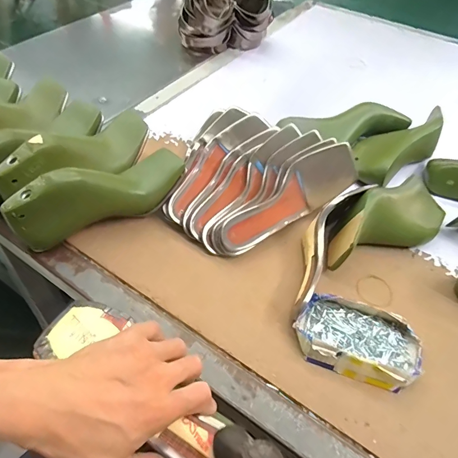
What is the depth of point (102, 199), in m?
0.427
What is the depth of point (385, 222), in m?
0.451
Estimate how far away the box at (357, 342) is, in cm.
40.3
